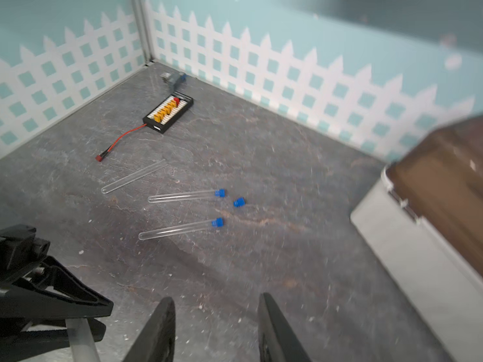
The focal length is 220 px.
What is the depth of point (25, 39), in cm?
53.1
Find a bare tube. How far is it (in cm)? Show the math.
Pixel: (158, 165)
Edges: (101, 191), (165, 162)
Size in the image = √((165 − 101)² + (191 − 162)²) = 70 px
Actual size ≈ 15.3 cm
Depth = focal length × actual size ÷ size in the image = 220 × 15.3 ÷ 70 = 48.1 cm
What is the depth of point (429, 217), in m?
0.293
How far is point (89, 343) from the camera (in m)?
0.163
